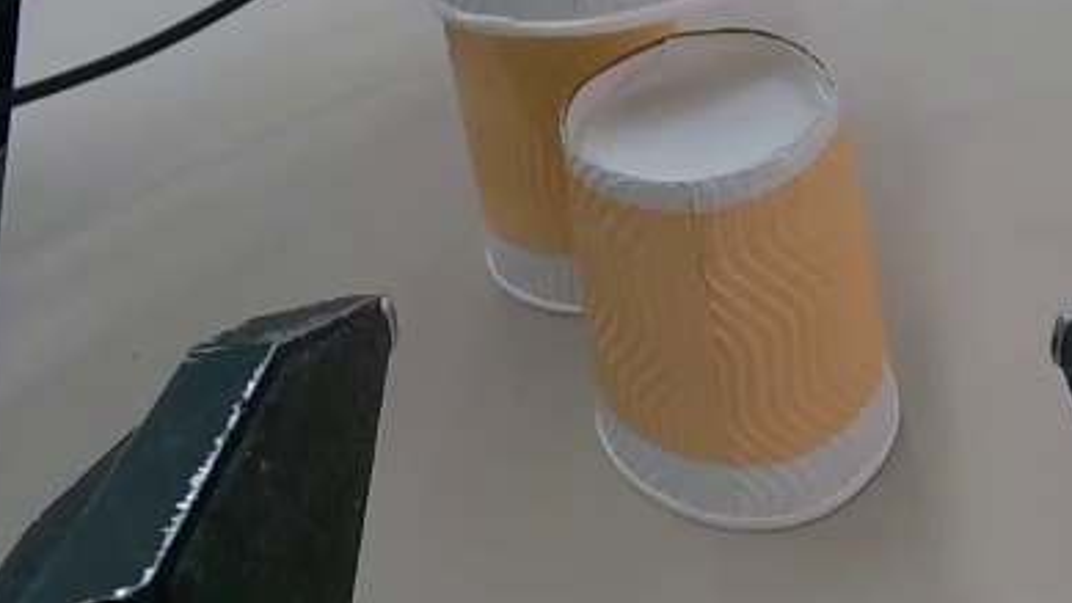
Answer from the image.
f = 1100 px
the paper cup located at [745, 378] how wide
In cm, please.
5.6 cm
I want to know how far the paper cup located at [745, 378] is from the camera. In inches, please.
8.1 in
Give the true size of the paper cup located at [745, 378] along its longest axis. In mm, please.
102 mm
